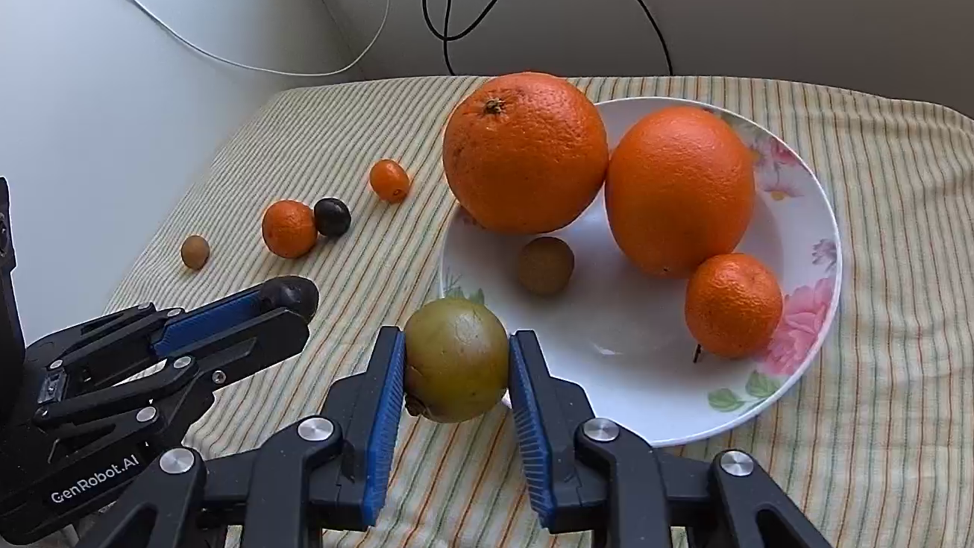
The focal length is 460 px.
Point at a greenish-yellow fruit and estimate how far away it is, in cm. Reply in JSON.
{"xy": [457, 358], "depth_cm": 11.2}
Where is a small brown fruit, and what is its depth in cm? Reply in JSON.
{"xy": [545, 265], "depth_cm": 19.8}
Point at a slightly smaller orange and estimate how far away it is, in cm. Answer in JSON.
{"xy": [679, 190], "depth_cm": 15.1}
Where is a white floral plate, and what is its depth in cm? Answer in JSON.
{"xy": [814, 233], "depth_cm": 14.7}
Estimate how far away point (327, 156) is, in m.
0.36
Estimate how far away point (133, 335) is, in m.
0.16
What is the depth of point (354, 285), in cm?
26.5
